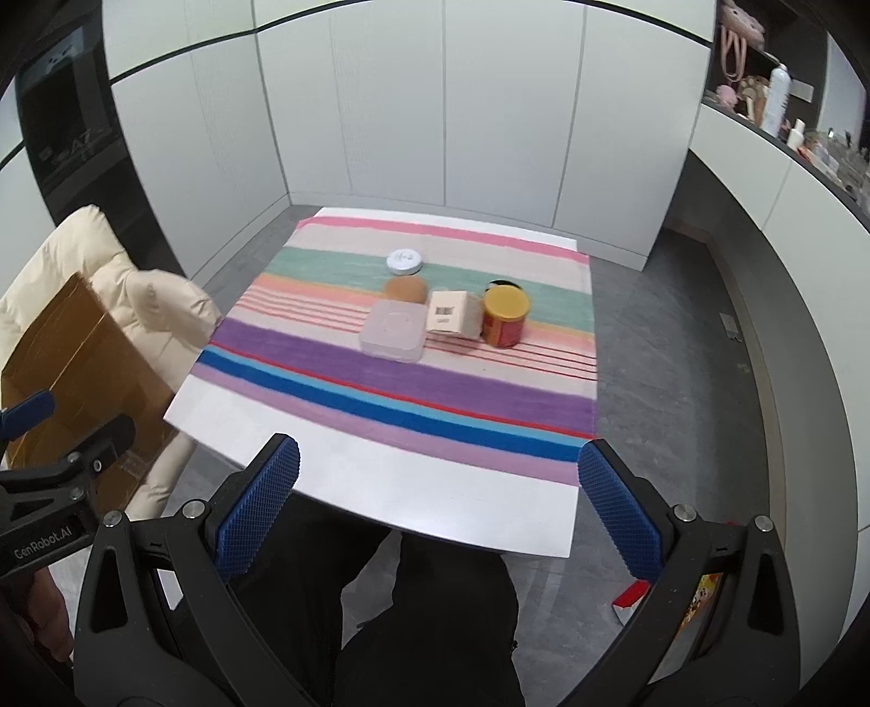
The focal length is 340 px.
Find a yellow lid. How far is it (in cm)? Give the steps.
Position in the image: (507, 300)
Edges: (484, 303), (529, 303)
Size in the image = 529 − 484 = 45 px
Real size ≈ 5.7 cm
Depth = focal length × real size ÷ size in the image = 340 × 5.7 ÷ 45 = 43.1 cm
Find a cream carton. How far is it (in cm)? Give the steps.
Position in the image: (450, 316)
Edges: (427, 309), (482, 318)
Size in the image = √((482 − 427)² + (318 − 309)²) = 56 px
Real size ≈ 6.8 cm
Depth = focal length × real size ÷ size in the image = 340 × 6.8 ÷ 56 = 41.3 cm
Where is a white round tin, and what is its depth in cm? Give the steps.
Position in the image: (404, 261)
Edges: (386, 262), (422, 262)
Size in the image = 422 − 386 = 36 px
Real size ≈ 5.9 cm
Depth = focal length × real size ÷ size in the image = 340 × 5.9 ÷ 36 = 55.7 cm
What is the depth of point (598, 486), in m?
0.091
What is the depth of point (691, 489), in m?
0.695
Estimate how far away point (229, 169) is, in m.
1.153
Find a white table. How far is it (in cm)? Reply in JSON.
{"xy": [435, 490], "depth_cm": 32.4}
